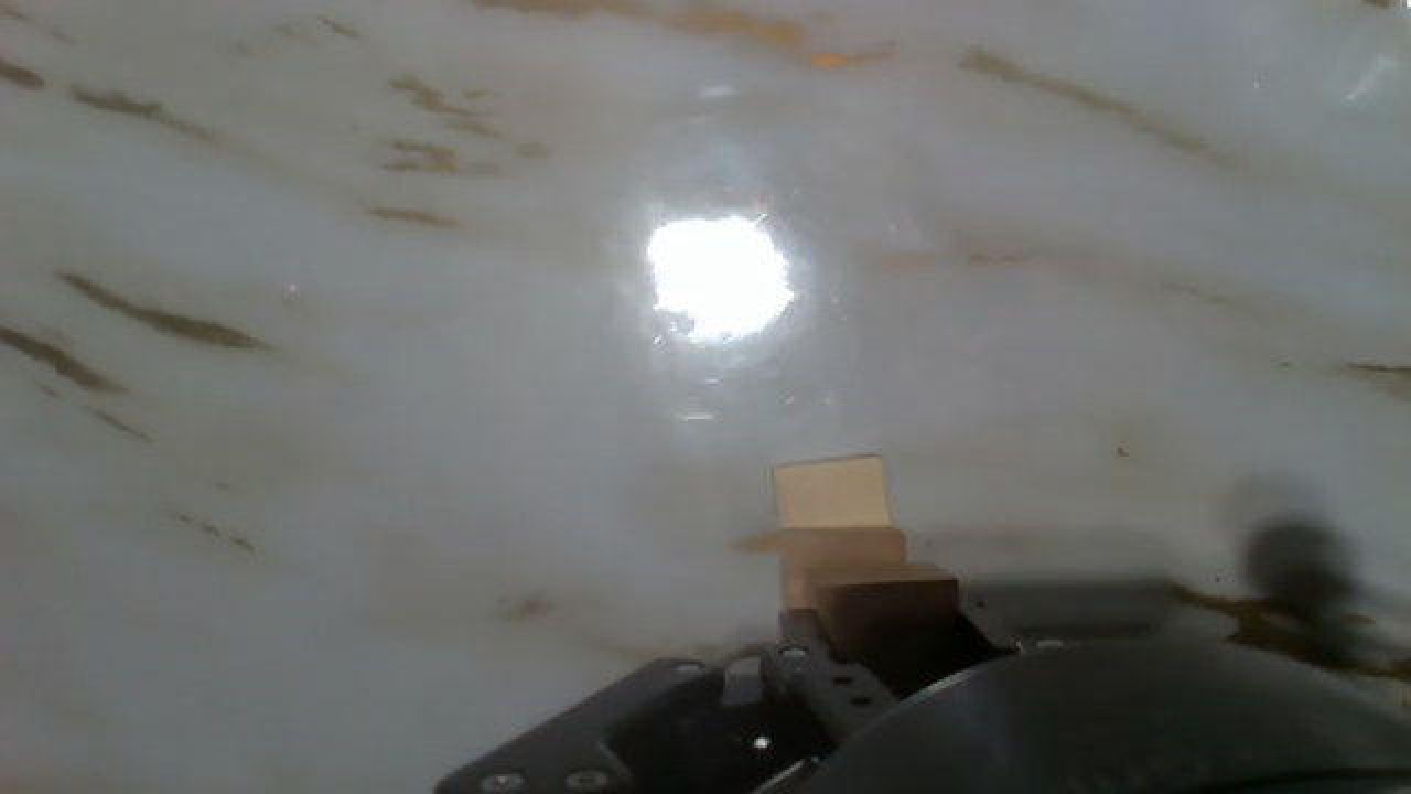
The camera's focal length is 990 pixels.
(1) So how long's the small tan block @ (x=830, y=492)? Report lengths in mm.
Solution: 32 mm
(2) What gripper opening do I need for the small tan block @ (x=830, y=492)? Report lengths in mm.
Solution: 19 mm
